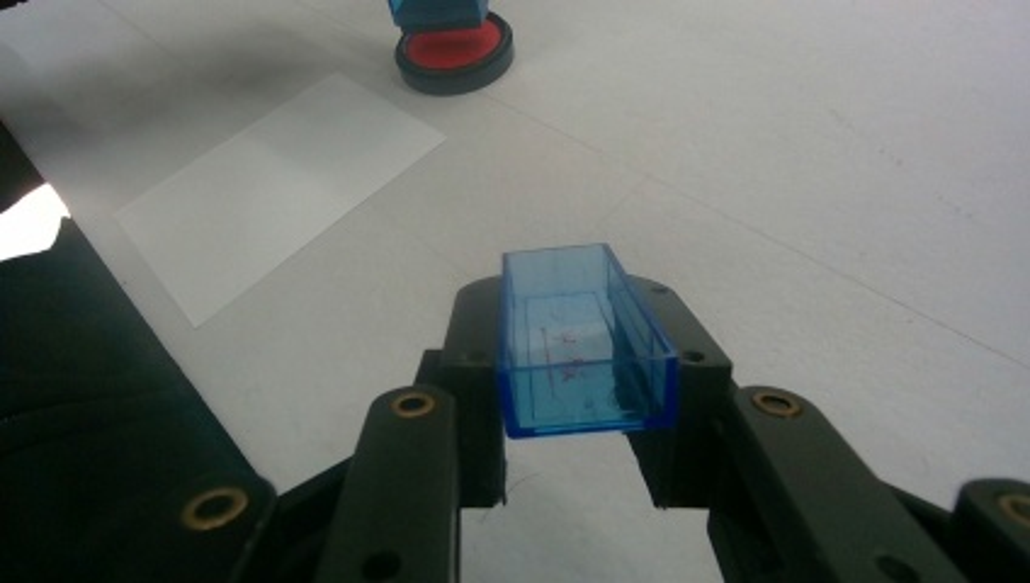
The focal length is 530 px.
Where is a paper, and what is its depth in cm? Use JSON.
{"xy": [280, 188], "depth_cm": 27.0}
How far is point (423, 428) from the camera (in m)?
0.07
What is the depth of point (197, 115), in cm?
31.5
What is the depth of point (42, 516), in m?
0.17
